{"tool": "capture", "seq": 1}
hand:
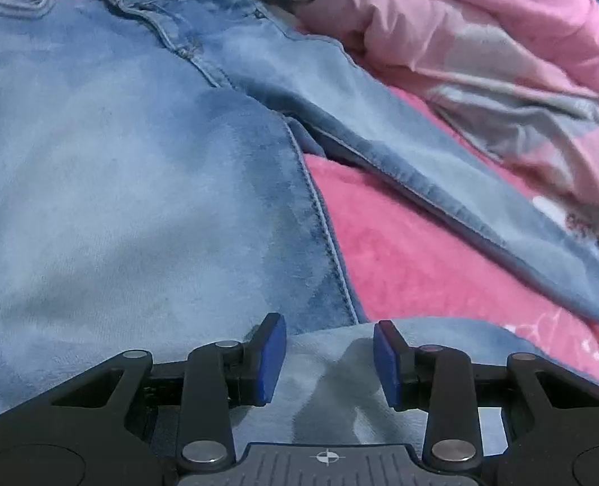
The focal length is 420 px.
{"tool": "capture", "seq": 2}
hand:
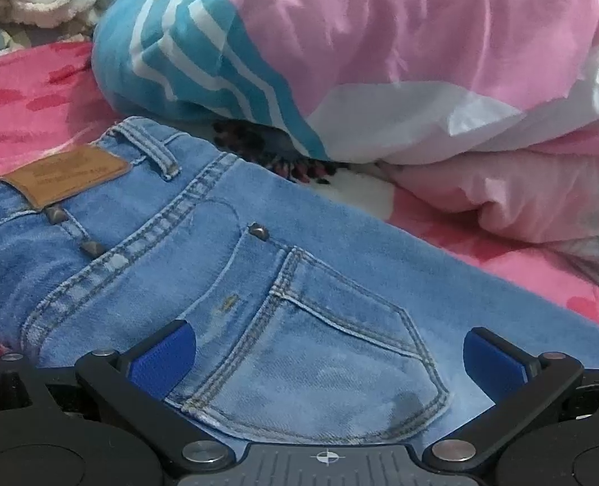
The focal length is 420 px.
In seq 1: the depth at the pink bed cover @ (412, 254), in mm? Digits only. 238
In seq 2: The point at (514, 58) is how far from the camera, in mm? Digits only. 238
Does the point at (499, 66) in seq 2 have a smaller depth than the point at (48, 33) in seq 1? no
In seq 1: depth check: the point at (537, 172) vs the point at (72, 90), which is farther point at (537, 172)
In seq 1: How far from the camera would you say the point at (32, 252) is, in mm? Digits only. 124
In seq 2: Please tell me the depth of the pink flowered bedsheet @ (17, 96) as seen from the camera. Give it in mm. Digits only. 318
